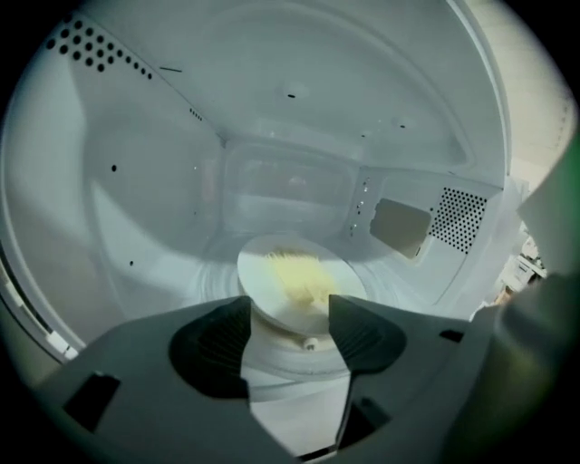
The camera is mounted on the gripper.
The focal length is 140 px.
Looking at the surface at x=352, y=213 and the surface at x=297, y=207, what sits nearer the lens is the surface at x=297, y=207.
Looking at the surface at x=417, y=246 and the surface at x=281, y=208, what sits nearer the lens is the surface at x=417, y=246.
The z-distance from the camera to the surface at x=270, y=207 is 23.4cm.
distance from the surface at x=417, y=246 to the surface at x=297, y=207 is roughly 20.2cm
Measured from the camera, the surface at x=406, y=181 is 16.7cm away.
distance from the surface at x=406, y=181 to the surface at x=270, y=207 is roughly 22.7cm
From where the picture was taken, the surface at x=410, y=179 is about 15.9cm away.
